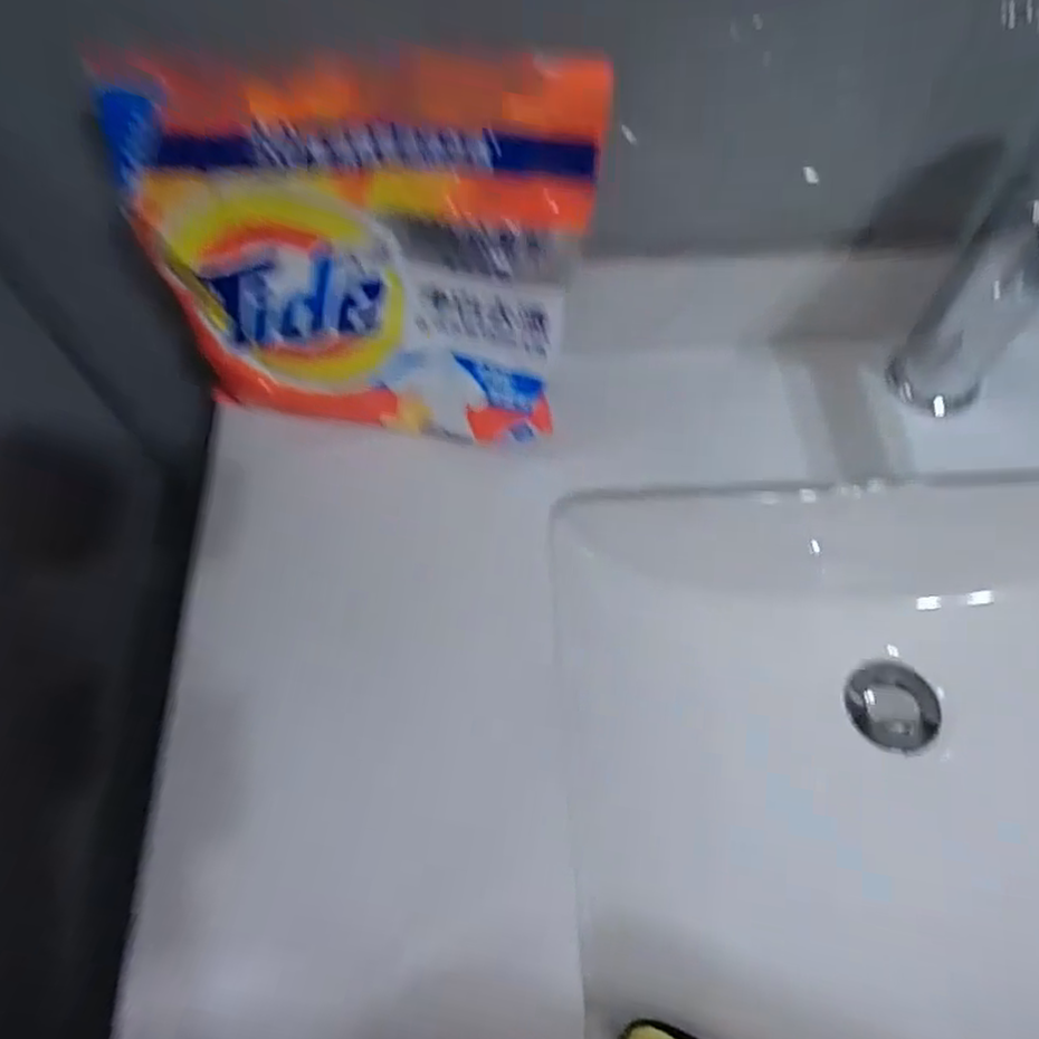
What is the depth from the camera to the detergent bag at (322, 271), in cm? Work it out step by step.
Edges: (96, 120), (610, 120)
True size across the view: about 23.2 cm
Apparent size = 610 - 96 = 514 px
Focal length: about 760 px
Distance from the camera = focal length * true size / apparent size = 760 * 23.2 / 514 = 34.3 cm
